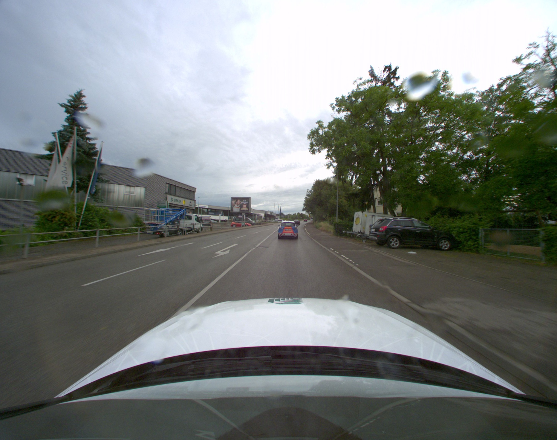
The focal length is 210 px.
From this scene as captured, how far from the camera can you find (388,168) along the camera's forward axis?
74.7 ft

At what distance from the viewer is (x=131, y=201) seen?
23308mm

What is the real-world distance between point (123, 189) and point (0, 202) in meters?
8.58

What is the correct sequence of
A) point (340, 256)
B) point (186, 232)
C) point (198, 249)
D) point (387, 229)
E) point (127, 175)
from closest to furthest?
1. point (340, 256)
2. point (198, 249)
3. point (387, 229)
4. point (186, 232)
5. point (127, 175)

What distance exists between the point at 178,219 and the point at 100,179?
288 inches

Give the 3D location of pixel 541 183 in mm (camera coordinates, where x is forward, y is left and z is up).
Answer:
(10590, -13155, 1756)

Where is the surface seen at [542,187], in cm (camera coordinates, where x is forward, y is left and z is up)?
(1107, -1383, 167)

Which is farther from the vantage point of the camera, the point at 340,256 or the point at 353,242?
the point at 353,242

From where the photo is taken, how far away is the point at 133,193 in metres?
23.4

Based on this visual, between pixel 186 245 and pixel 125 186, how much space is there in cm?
1677

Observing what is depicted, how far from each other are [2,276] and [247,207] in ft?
108

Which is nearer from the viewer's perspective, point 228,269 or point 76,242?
point 228,269

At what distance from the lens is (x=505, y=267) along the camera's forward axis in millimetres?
6812

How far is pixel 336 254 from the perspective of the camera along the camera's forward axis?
9.18 metres

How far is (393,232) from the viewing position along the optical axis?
11402 mm

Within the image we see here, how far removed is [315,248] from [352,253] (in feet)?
7.74

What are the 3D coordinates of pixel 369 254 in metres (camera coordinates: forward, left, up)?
(9.20, -3.84, -1.55)

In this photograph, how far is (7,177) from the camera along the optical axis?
18235 mm

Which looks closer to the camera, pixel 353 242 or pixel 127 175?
pixel 353 242

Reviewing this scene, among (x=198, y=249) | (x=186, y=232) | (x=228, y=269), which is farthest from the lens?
(x=186, y=232)

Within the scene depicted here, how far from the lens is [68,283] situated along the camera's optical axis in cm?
496

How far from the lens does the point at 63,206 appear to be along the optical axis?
14.2 m

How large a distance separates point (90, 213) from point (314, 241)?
1737cm
